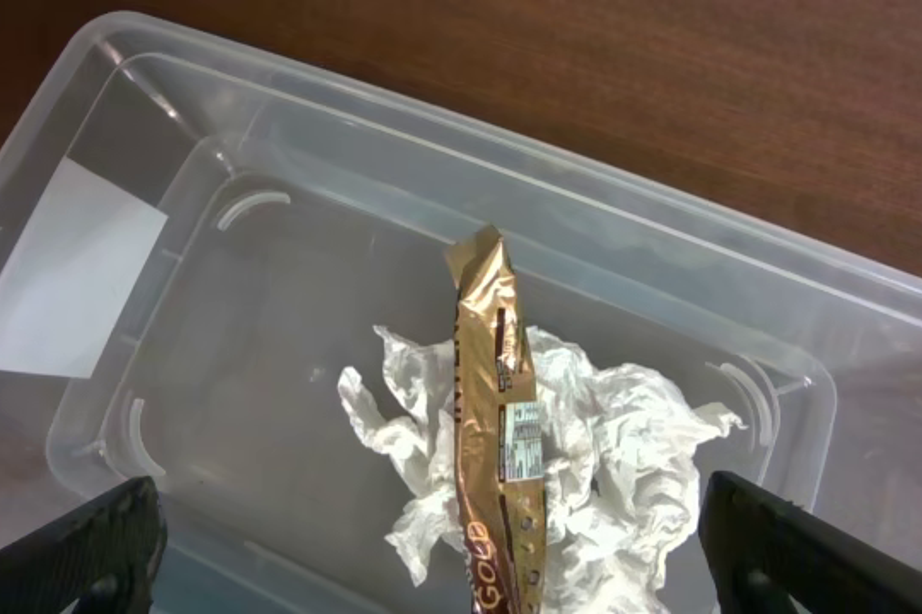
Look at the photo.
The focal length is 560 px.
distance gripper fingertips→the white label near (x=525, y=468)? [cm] approx. 12.6 cm
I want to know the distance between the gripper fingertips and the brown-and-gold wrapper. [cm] approx. 11.8 cm
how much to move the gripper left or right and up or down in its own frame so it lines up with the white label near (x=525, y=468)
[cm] 3.5 cm right and 7.7 cm down
